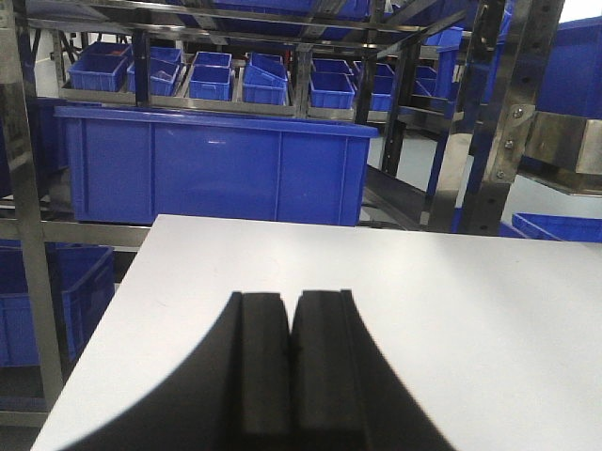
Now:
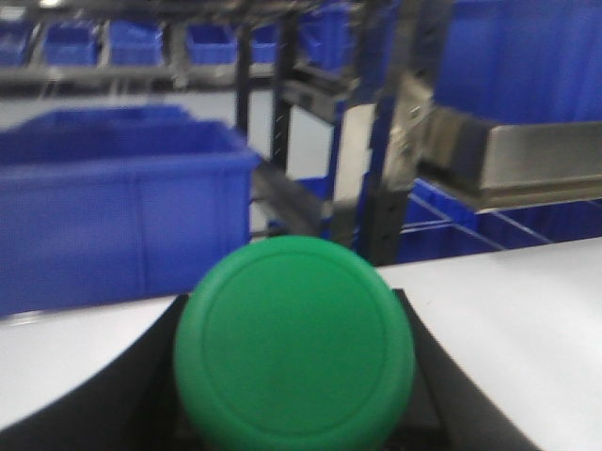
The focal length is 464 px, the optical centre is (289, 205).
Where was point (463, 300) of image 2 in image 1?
[549, 270]
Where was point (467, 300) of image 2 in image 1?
[553, 270]
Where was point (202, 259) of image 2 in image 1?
[321, 213]
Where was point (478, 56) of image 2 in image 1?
[583, 72]
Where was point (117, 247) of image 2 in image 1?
[259, 190]
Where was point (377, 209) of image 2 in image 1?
[477, 200]
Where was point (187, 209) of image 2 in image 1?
[316, 168]
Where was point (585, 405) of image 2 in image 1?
out of view
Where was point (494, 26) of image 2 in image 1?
[599, 45]
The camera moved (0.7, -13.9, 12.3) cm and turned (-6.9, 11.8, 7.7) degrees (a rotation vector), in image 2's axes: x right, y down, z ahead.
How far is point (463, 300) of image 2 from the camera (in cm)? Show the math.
Same point in image 1: (549, 270)
Lens distortion: small
Without the rotation = (549, 270) rotated by (6.9, -11.8, -7.7) degrees = (436, 184)
Parallax in y = 184 - 300 = -116 px
Pixels from centre = 184 - 205 = -21 px
Depth = (focal length * move down - pixels from centre * move ahead) / parallax = (464 * (-13.9) - (-21) * 12.3) / (-116) = (-6449.6 - (-258.3)) / (-116) = -6191.3 / (-116) = 53.4 cm
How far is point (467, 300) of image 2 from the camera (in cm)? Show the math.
Same point in image 1: (553, 270)
Lens distortion: small
Without the rotation = (553, 270) rotated by (6.9, -11.8, -7.7) degrees = (440, 184)
Parallax in y = 184 - 300 = -116 px
Pixels from centre = 184 - 205 = -21 px
Depth = (focal length * move down - pixels from centre * move ahead) / parallax = (464 * (-13.9) - (-21) * 12.3) / (-116) = (-6449.6 - (-258.3)) / (-116) = -6191.3 / (-116) = 53.4 cm
